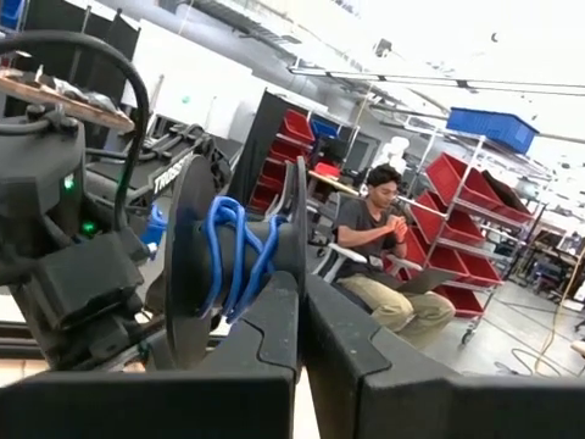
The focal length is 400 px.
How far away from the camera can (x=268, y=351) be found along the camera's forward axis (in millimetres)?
63

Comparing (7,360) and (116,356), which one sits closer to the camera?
(116,356)

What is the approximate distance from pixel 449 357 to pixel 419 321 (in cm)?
122.4

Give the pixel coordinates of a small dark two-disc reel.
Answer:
(229, 264)

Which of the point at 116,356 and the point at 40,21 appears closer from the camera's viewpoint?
the point at 116,356

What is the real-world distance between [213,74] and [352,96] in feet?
6.621

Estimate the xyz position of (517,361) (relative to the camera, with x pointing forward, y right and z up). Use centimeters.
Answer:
(388.2, 212.4, -135.0)

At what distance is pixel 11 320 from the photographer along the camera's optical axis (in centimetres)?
63.4

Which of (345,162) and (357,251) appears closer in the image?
(357,251)

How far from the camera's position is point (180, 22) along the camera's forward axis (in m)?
4.826

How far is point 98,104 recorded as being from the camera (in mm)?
2110

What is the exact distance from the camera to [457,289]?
360.5 cm

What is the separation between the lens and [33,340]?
2.005 ft

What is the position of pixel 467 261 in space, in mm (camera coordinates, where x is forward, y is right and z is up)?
(3620, 1544, -375)

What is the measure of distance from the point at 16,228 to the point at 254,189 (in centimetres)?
465.6

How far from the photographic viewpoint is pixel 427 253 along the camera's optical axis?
3.173 meters

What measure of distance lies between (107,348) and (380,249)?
8.455 ft

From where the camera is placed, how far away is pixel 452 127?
326.4cm
